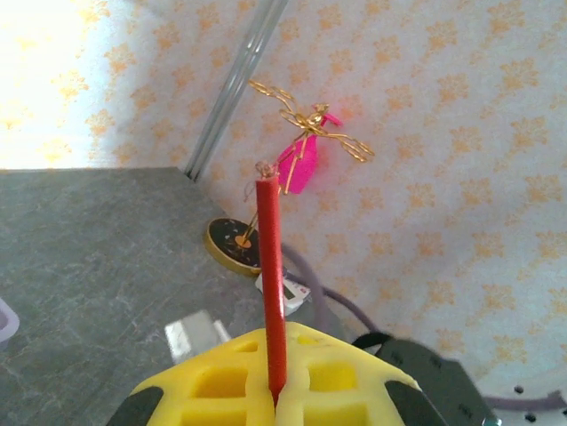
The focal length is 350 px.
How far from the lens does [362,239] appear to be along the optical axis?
2.375ft

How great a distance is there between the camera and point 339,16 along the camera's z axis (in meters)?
0.69

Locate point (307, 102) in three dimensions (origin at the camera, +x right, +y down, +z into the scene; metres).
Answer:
(0.052, -0.235, 0.746)

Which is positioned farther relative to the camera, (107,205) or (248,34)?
(248,34)

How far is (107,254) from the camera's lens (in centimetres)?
52.6

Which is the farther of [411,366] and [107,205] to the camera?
[107,205]

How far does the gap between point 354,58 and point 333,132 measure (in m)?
0.15

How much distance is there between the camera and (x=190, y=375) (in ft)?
0.22

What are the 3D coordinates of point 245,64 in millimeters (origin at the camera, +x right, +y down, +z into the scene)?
(-85, -333, 782)

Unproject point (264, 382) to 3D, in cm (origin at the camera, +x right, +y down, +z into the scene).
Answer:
(-0.4, 3.1, 6.4)

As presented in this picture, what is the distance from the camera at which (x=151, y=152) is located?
78.2 cm

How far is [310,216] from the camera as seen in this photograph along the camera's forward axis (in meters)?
0.78

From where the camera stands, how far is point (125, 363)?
40.7 cm

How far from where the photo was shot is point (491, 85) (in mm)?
581

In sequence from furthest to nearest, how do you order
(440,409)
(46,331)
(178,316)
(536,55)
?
(536,55)
(178,316)
(46,331)
(440,409)

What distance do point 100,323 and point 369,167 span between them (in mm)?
532

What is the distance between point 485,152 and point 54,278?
68.6 cm

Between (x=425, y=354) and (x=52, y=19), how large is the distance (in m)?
0.61

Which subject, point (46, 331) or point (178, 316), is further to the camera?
point (178, 316)

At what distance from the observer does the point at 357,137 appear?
70.3 centimetres

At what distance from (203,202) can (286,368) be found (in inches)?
29.70

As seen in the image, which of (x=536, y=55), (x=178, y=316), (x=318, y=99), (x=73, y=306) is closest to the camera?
(x=73, y=306)

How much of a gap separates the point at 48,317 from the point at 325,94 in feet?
2.00
